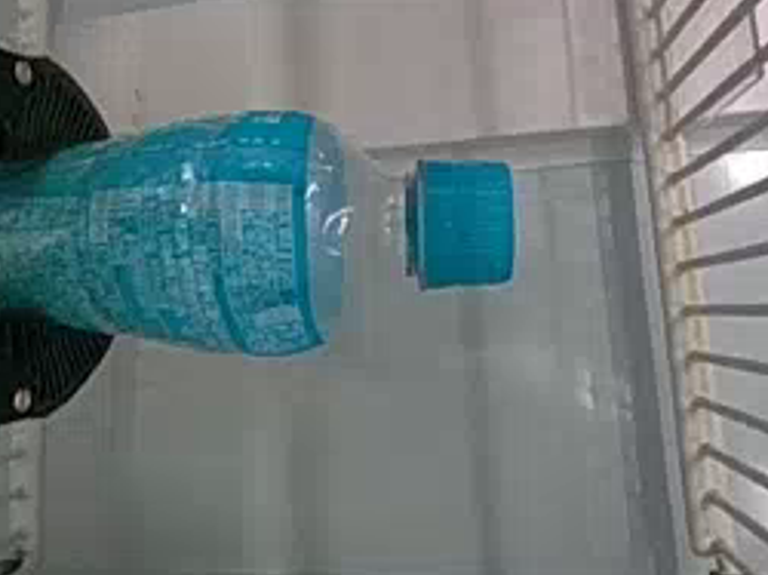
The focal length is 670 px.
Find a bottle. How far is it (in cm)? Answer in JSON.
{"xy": [210, 235], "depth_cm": 11.8}
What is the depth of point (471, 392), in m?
0.288
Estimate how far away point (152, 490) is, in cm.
30.7
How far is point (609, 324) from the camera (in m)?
0.280
